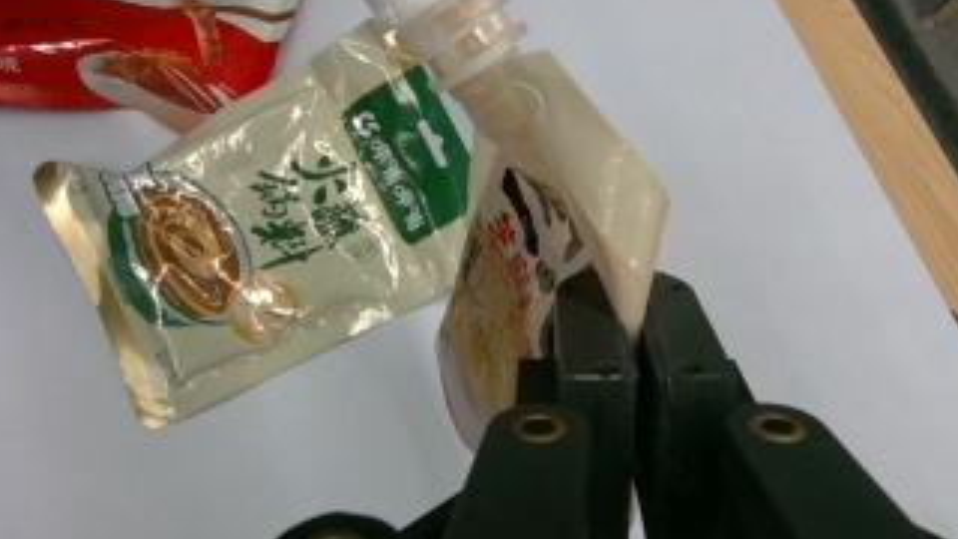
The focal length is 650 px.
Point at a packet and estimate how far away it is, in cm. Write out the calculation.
Pixel: (270, 241)
Opposite edges: (95, 299), (457, 134)
Size in pixels = sqrt((457 - 95)^2 + (299 - 134)^2) = 398 px
Real size ≈ 17.2 cm
Depth = focal length * real size / size in pixels = 650 * 17.2 / 398 = 28.1 cm
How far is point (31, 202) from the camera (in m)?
0.287
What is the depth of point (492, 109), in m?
0.093
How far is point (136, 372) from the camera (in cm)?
27.4
